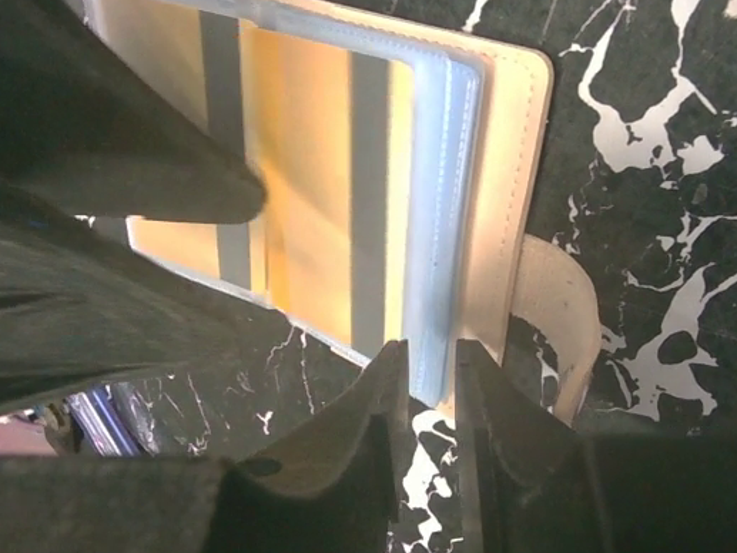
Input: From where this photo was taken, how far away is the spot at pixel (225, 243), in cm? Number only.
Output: 20.4
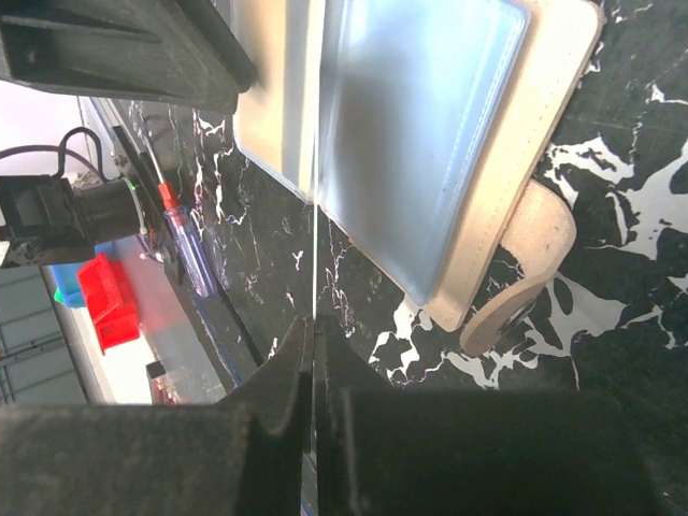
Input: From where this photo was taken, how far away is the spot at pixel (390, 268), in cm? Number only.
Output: 17.4
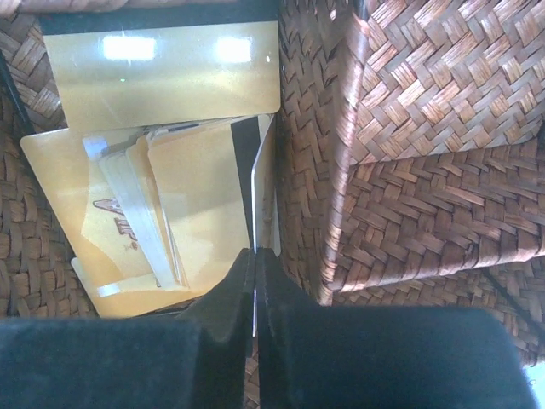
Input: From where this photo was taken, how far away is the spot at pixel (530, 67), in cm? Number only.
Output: 18.6
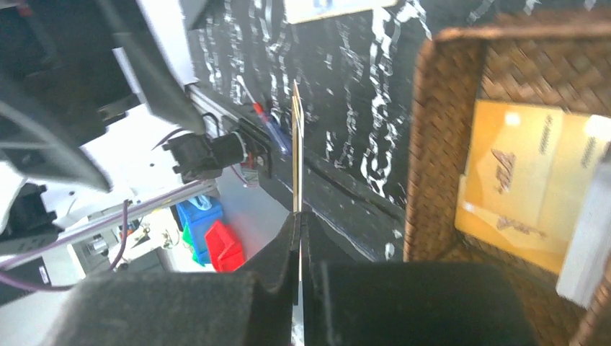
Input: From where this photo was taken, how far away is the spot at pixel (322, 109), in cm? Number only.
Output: 39.6
